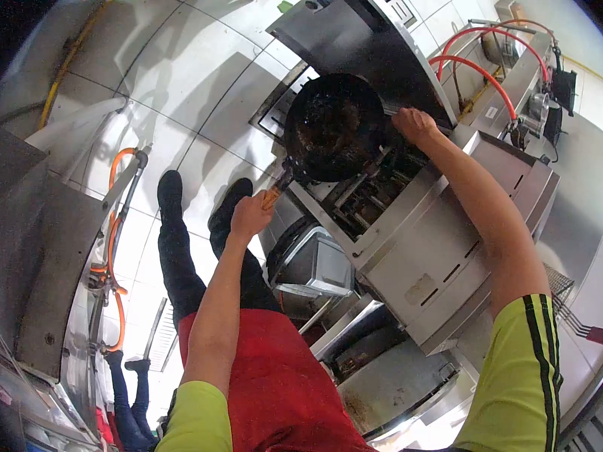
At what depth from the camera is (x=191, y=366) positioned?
24.8cm

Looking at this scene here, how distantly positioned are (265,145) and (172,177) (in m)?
0.420

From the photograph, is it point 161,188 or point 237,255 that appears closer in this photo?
point 237,255

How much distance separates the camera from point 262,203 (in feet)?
1.784

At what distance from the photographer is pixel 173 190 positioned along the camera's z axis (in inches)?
33.09

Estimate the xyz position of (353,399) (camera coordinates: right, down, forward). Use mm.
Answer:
(177, 608, 631)

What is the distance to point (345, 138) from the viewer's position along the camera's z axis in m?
0.645

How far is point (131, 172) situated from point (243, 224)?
0.418 m

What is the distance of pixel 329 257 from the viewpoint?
73.2 centimetres

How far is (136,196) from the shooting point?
835 millimetres

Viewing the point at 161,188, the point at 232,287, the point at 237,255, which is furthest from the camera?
the point at 161,188

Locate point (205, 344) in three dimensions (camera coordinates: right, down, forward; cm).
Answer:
(-13.8, 16.2, 27.4)

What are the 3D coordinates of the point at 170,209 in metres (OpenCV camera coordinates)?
(-0.531, -0.077, 0.830)

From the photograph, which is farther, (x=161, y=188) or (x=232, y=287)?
(x=161, y=188)

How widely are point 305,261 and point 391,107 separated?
54.3 cm

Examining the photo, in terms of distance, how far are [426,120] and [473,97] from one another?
1.442m

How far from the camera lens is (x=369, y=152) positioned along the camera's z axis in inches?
26.35

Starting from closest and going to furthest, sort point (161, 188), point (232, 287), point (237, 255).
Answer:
point (232, 287) < point (237, 255) < point (161, 188)

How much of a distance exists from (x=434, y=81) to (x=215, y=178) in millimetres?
875

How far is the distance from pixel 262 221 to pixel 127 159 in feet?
2.379

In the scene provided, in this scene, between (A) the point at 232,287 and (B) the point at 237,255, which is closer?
(A) the point at 232,287

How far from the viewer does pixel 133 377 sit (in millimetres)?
1364

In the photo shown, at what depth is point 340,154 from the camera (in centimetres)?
68.5
